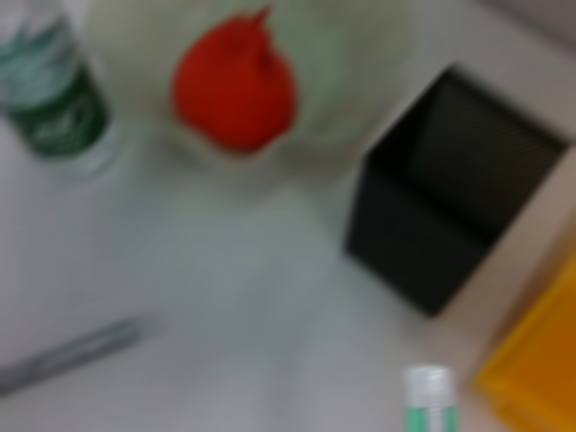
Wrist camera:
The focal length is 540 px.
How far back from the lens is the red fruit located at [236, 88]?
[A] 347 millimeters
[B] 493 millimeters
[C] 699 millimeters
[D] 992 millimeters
[A]
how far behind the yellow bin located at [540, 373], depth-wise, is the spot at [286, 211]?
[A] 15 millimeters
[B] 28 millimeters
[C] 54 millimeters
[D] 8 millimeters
[C]
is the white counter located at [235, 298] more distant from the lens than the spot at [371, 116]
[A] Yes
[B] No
[B]
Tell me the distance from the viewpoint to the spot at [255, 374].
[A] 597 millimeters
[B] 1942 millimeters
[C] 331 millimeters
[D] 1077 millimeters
[C]
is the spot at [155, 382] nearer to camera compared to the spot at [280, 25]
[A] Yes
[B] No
[A]
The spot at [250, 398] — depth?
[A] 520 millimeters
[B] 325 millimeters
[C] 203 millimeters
[B]
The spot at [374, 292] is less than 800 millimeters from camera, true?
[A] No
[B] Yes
[B]
